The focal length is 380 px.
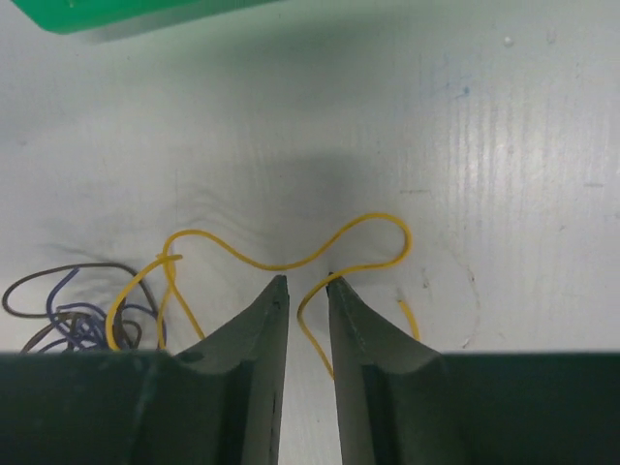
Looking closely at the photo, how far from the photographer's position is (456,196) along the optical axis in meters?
0.13

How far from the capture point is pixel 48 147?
6.51 inches

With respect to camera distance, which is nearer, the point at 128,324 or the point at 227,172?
the point at 227,172

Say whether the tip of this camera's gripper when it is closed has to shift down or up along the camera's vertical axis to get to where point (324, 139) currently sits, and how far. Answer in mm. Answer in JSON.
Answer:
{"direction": "up", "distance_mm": 53}

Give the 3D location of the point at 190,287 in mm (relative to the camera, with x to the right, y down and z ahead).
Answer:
(-54, 22, 168)

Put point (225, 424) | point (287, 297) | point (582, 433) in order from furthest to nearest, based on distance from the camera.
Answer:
point (287, 297), point (225, 424), point (582, 433)

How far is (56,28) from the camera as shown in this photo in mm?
121

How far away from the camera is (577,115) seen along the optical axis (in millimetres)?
119

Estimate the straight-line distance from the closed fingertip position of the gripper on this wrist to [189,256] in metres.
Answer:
0.05

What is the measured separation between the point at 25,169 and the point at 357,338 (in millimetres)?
174

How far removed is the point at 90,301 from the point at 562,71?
0.702 ft

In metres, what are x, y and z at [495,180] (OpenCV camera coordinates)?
(0.063, -0.020, 0.129)

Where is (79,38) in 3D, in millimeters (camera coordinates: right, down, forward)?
(-92, -80, 149)

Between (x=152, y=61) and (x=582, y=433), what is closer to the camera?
(x=582, y=433)

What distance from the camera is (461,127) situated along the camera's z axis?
0.13 meters

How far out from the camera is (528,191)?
128 millimetres

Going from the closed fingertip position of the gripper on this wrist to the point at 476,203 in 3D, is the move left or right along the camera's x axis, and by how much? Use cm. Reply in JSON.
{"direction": "right", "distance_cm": 5.9}

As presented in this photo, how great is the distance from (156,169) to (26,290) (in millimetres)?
102

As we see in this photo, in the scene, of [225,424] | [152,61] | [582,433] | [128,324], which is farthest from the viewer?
[128,324]

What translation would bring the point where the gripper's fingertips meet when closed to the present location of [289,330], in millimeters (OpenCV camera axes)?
(-8, 22, 13)

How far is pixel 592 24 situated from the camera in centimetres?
11.3

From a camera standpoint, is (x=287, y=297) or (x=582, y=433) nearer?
(x=582, y=433)

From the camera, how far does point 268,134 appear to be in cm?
14.3

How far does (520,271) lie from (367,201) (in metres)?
0.06

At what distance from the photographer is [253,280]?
0.524ft

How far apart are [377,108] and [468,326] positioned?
8.9cm

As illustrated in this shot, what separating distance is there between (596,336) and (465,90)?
10.0 centimetres
